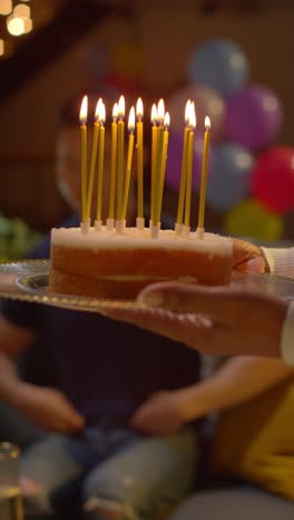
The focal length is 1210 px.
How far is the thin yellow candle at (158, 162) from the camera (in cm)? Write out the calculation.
Endpoints: (161, 98), (153, 220)
Physical size: about 12.8 cm
Apparent size = sqrt((161 - 153)^2 + (220 - 98)^2) = 122 px
Distance = focal length * physical size / apparent size = 1210 * 12.8 / 122 = 127.0 cm
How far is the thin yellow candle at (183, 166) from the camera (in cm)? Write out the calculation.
Endpoints: (189, 99), (178, 231)
Physical size: about 14.0 cm
Apparent size = sqrt((189 - 178)^2 + (231 - 99)^2) = 132 px
Distance = focal length * physical size / apparent size = 1210 * 14.0 / 132 = 128.3 cm
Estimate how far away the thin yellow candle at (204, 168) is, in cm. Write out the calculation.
Endpoints: (208, 116), (200, 233)
Physical size: about 12.5 cm
Apparent size = sqrt((208 - 200)^2 + (233 - 116)^2) = 117 px
Distance = focal length * physical size / apparent size = 1210 * 12.5 / 117 = 129.3 cm
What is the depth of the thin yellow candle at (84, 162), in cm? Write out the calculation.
Endpoints: (84, 96), (82, 227)
Physical size: about 13.8 cm
Apparent size = sqrt((84 - 82)^2 + (227 - 96)^2) = 131 px
Distance = focal length * physical size / apparent size = 1210 * 13.8 / 131 = 127.5 cm
